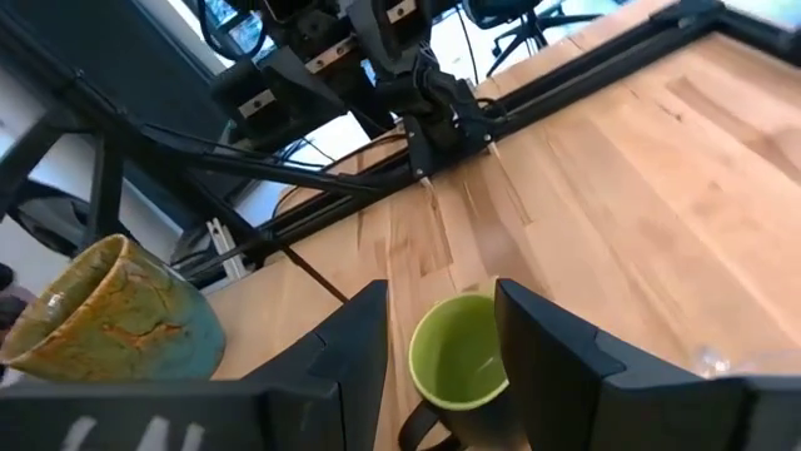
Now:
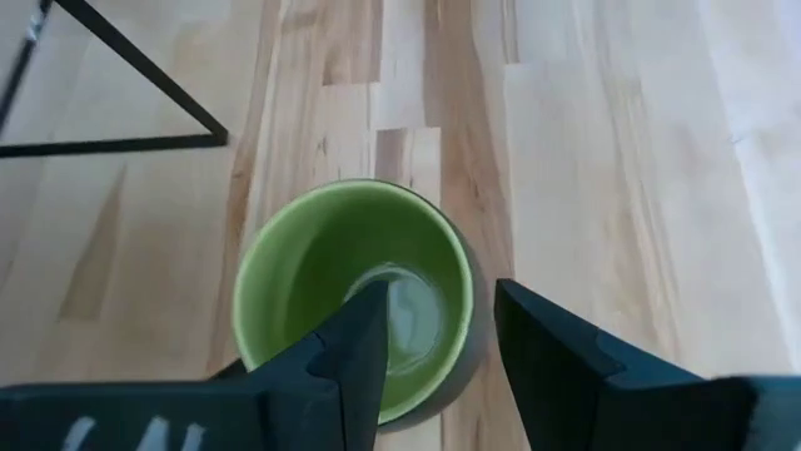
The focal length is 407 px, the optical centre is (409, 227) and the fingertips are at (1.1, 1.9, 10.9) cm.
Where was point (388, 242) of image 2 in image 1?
[485, 338]
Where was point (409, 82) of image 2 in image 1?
[471, 256]
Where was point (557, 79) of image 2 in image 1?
[558, 223]
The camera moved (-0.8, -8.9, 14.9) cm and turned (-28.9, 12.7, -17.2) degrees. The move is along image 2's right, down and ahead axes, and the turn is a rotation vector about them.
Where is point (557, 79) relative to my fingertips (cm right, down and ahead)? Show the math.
Same point in image 1: (558, 223)
Lens distortion: small
Without the rotation = (558, 223) rotated by (28.9, -12.7, 17.2) degrees = (499, 43)
Parallax in x = 499 - 557 = -58 px
Pixels from centre = 499 - 409 = 90 px
Depth = (focal length · move right - pixels from centre · move ahead) / parallax = (407 · (-0.8) - 90 · 14.9) / (-58) = (-325.6 - 1341) / (-58) = -1666.6 / (-58) = 28.7 cm
Right of the camera = (x - centre x) · depth / focal length = (557 - 409) · 28.7 / 407 = 10.4 cm
Down from the camera = (y - centre y) · depth / focal length = (79 - 227) · 28.7 / 407 = -10.4 cm
From the fingertips = (right, down, depth) - fingertips = (10.4, -10.4, 28.7) - (1.1, 1.9, 10.9) = (9.3, -12.3, 17.8) cm
If I closed now, would that point be between the fingertips? no
